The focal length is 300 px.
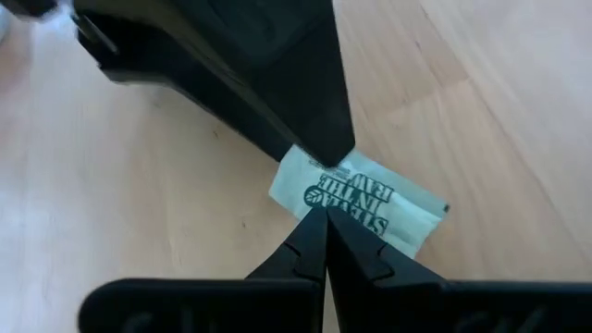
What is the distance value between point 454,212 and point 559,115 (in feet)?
0.17

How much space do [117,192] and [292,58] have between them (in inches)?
5.53

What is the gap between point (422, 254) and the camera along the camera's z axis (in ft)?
0.35

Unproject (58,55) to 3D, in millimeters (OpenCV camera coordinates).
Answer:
(-186, -88, 230)

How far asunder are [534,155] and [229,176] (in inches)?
4.84

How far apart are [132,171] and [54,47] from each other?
15.8cm

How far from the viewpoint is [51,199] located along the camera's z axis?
0.593ft

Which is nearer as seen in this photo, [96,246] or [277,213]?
[277,213]

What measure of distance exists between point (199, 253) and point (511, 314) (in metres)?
0.12

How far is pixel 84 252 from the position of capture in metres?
0.16

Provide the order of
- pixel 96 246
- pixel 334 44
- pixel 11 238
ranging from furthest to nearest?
pixel 11 238 > pixel 96 246 > pixel 334 44

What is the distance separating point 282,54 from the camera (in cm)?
7.2

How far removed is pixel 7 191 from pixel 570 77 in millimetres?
310

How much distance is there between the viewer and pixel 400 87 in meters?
0.13

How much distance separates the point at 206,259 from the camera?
134 millimetres

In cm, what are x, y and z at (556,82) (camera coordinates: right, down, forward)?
(9.6, -3.2, 11.0)

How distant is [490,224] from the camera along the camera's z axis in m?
0.10

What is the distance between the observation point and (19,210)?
0.19 m

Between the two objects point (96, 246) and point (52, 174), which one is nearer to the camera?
point (96, 246)

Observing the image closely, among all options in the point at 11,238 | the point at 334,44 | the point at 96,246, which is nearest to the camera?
the point at 334,44

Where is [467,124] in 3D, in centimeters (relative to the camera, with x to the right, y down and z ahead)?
(6.6, -1.8, 11.5)

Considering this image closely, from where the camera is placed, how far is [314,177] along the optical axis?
124mm

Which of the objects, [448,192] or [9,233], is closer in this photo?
[448,192]
